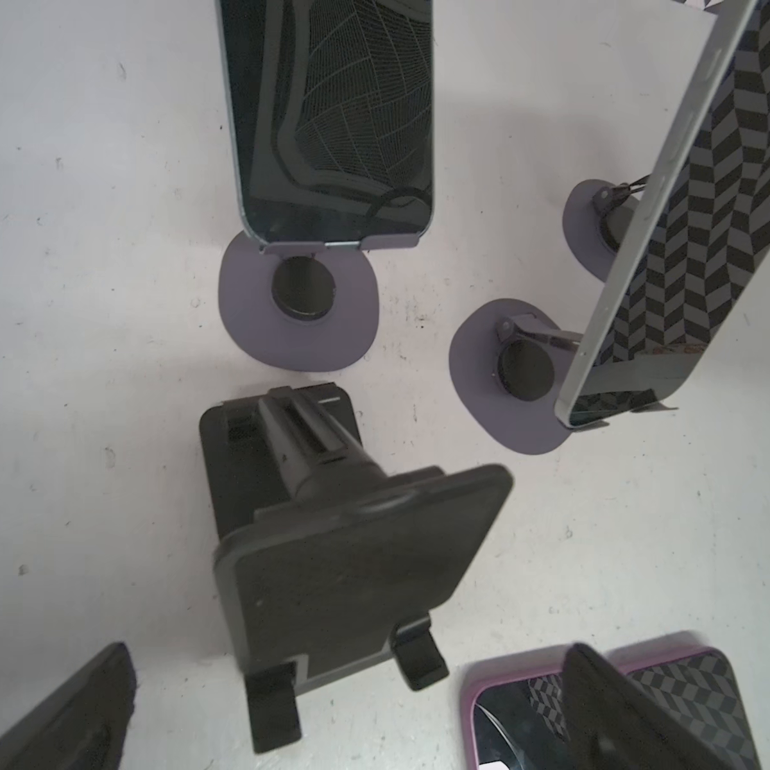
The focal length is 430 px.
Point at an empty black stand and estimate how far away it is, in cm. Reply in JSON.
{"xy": [346, 573], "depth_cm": 10.8}
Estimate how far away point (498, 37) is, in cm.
33.8
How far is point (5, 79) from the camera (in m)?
0.23
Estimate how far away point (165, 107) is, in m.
0.24
